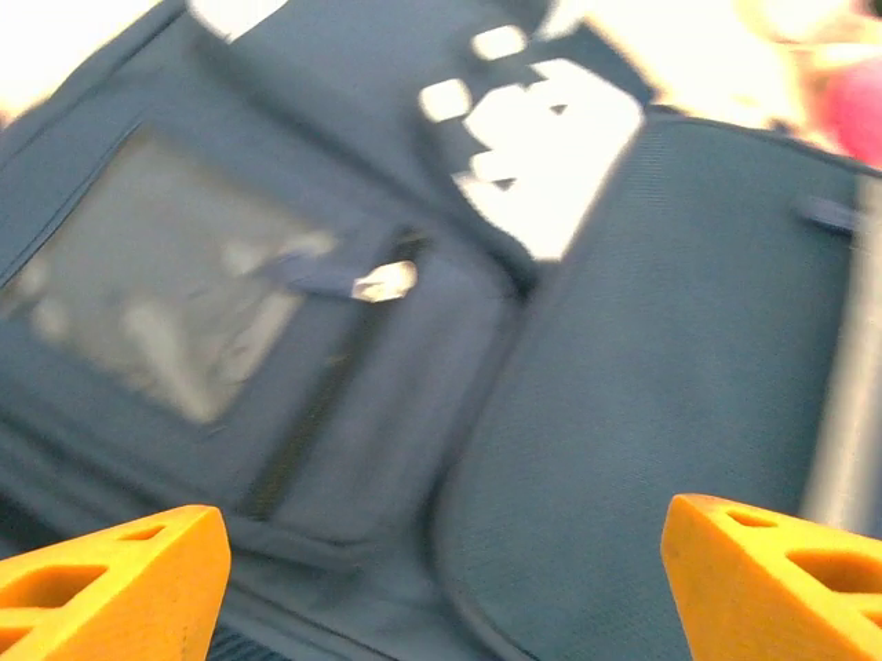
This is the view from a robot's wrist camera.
Q1. Is the zipper at (390,281) to the gripper's left or to its right?
A. left B. right
A1. A

Q2. how far in front of the tool tip is the zipper at (390,281), along the approach
A. 228 millimeters B. 474 millimeters C. 109 millimeters
A2. C

